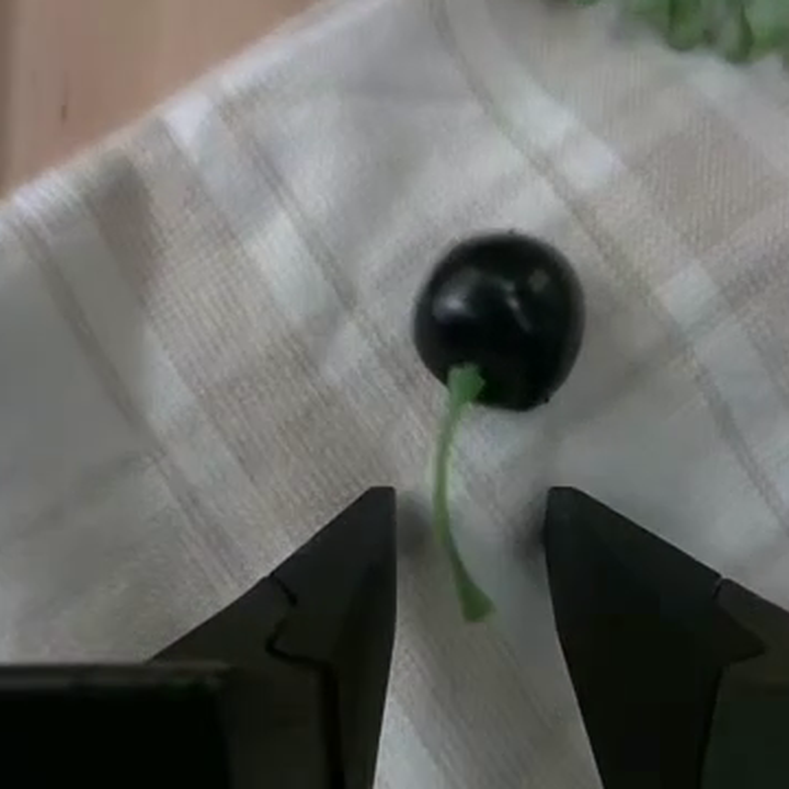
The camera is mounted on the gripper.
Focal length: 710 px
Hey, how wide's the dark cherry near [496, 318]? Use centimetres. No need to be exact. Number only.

2

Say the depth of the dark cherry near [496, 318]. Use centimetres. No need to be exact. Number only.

9

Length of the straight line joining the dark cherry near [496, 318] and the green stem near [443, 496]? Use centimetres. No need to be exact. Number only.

3

